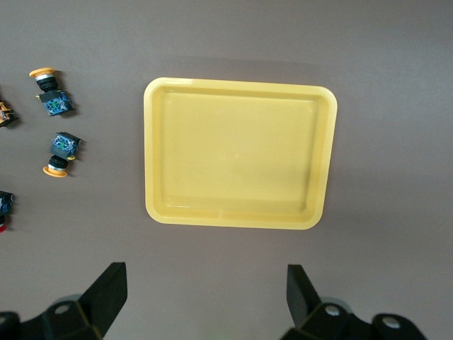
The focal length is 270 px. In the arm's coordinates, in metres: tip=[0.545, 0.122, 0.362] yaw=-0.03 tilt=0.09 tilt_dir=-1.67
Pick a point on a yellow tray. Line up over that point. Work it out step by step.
Yellow tray: pixel (241, 153)
Spot straight below the gripper: (221, 162)
Gap right in the picture ≈ 0.036 m
Gap up in the picture ≈ 0.018 m
Picture right, in the arm's axes = (cos(yaw), sin(yaw)) = (cos(-0.03), sin(-0.03)) = (1.000, -0.030)
Picture up, in the arm's axes = (-sin(yaw), cos(yaw)) = (0.030, 1.000)
Move = gap right × picture right + gap up × picture up = 0.036 × (1.000, -0.030) + 0.018 × (0.030, 1.000) = (0.037, 0.017) m
New position = tip + move = (0.545, 0.122) + (0.037, 0.017) = (0.582, 0.139) m
Distance to move = √(0.037² + 0.017²) = 0.041 m
Already lined up (within 0.02 m)? 0.041 ≥ 0.02, so no
